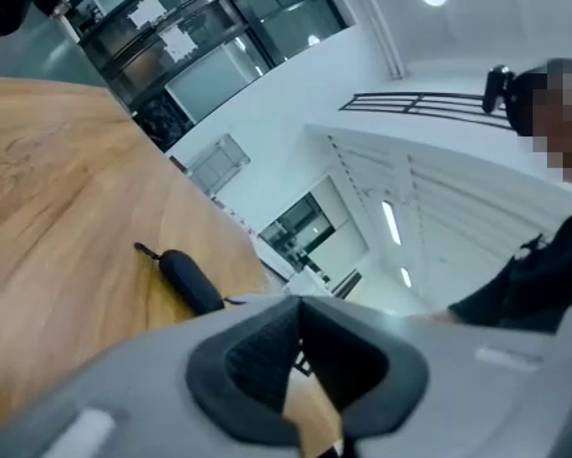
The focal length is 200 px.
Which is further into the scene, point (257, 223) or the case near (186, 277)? Of point (257, 223) and the case near (186, 277), the more remote from the camera is point (257, 223).
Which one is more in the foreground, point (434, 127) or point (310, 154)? In the comparison between point (434, 127) and point (310, 154), the closer to the camera is point (434, 127).
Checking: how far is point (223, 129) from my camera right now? Point (223, 129) has a depth from the camera of 2.74 m.
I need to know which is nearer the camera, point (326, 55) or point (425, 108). Point (326, 55) and point (425, 108) differ in depth, and the closer of them is point (425, 108).
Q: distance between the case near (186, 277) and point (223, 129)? Measured in 3D, the distance from the case near (186, 277) to point (223, 129) is 3.00 m.
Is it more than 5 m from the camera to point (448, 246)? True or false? false
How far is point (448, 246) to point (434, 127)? A string stretched from point (448, 246) to point (434, 127) would measure 1.73 m.
